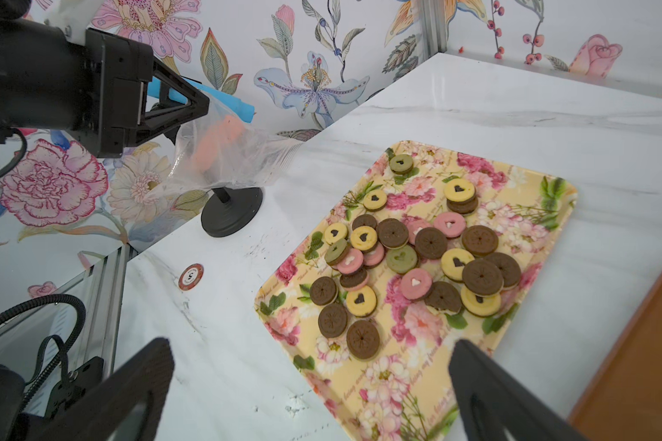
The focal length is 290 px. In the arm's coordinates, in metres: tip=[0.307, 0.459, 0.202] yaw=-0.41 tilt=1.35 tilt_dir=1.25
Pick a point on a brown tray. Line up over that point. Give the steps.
Brown tray: at (653, 409)
Spot straight below the gripper: below the image
Gap right in the image ≈ 0.155 m
Gap up in the image ≈ 0.017 m
Image right, in the arm's axes = (cos(yaw), sin(yaw)) = (cos(-0.41), sin(-0.41)) = (0.917, -0.399)
Image up, in the arm's axes = (-sin(yaw), cos(yaw)) = (0.399, 0.917)
Move = gap right × image right + gap up × image up = 0.155 × (0.917, -0.399) + 0.017 × (0.399, 0.917) = (0.149, -0.046) m
New position = tip + move = (0.307, 0.459) + (0.149, -0.046) = (0.456, 0.413) m
Length of the move = √(0.149² + (-0.046)²) = 0.156 m
Lined up to begin with (within 0.02 m)? 0.156 ≥ 0.02, so no
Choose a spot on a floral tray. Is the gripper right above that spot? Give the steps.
Floral tray: at (387, 397)
Spot straight below the gripper: below the image
Gap right in the image ≈ -0.004 m
Gap up in the image ≈ 0.041 m
Image right, in the arm's axes = (cos(yaw), sin(yaw)) = (cos(-0.41), sin(-0.41)) = (0.917, -0.399)
Image up, in the arm's axes = (-sin(yaw), cos(yaw)) = (0.399, 0.917)
Move = gap right × image right + gap up × image up = -0.004 × (0.917, -0.399) + 0.041 × (0.399, 0.917) = (0.013, 0.039) m
New position = tip + move = (0.307, 0.459) + (0.013, 0.039) = (0.320, 0.498) m
Length of the move = √(0.013² + 0.039²) = 0.041 m
Lined up (within 0.02 m)? 0.041 ≥ 0.02, so no
